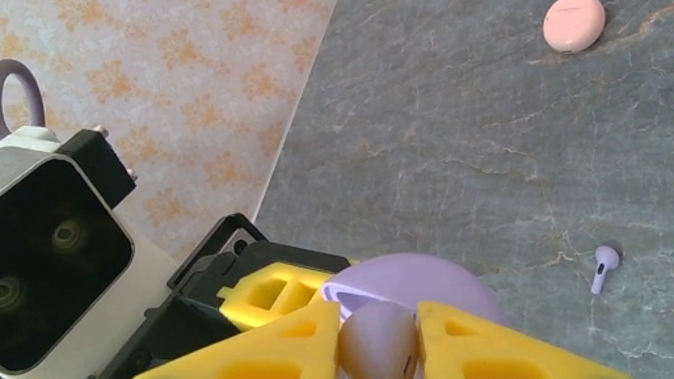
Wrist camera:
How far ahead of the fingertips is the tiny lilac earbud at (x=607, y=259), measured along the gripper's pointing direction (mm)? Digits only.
198
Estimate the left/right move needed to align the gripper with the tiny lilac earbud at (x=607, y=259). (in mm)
149 to the right
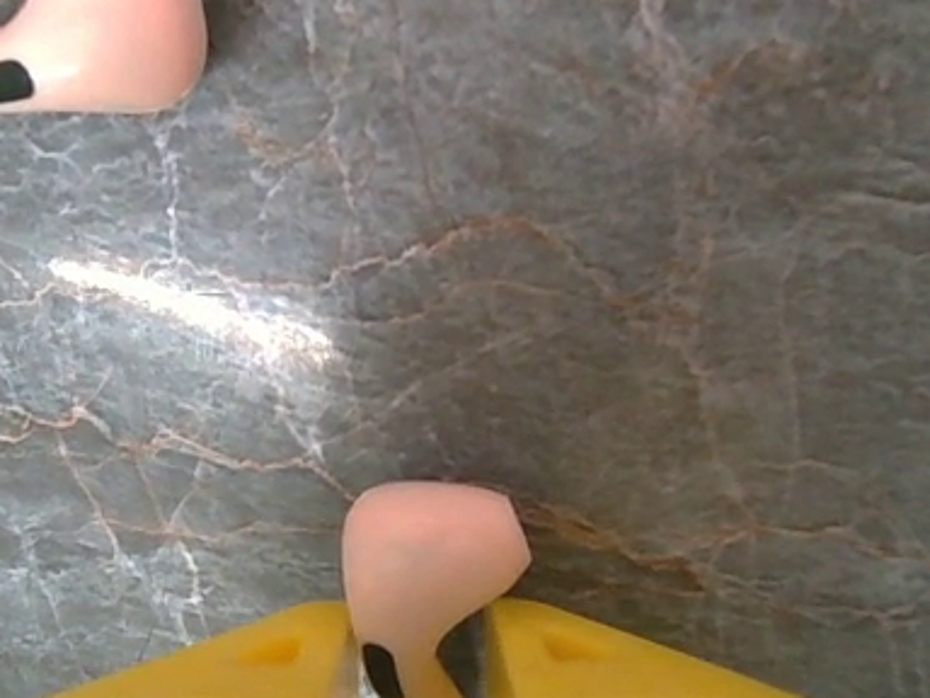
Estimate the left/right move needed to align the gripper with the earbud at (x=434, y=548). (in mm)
1 to the right
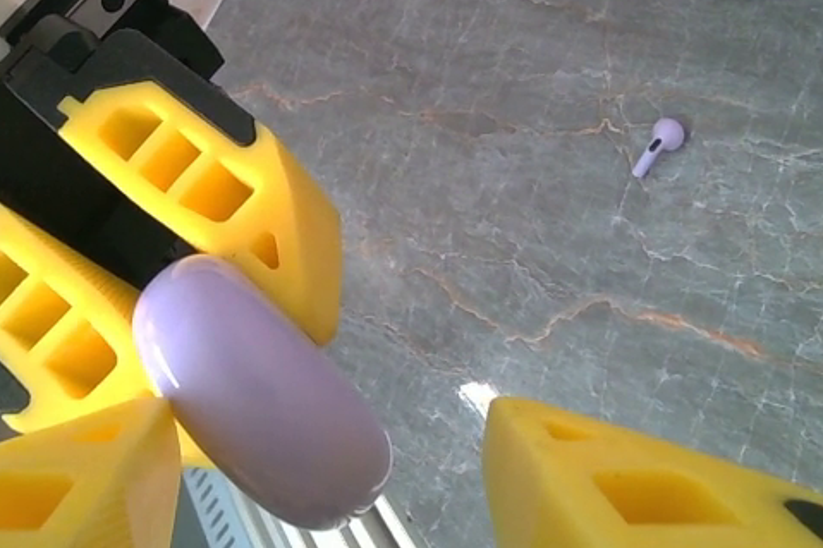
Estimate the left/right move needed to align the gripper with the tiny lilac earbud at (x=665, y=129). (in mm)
163 to the right
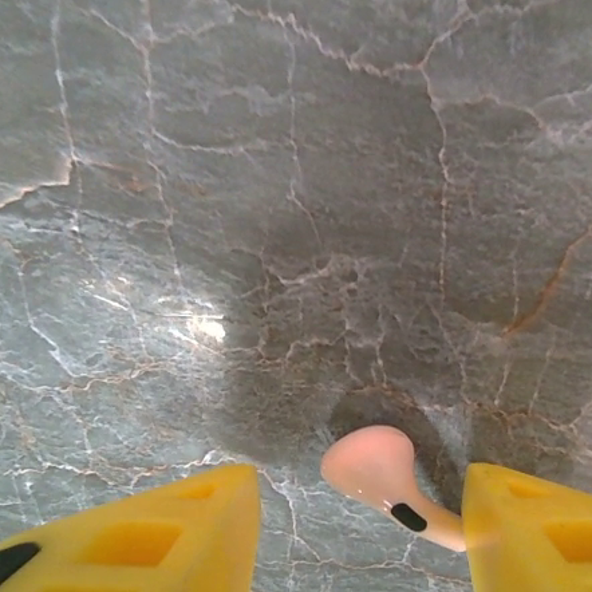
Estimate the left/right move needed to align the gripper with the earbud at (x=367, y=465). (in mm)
1 to the right
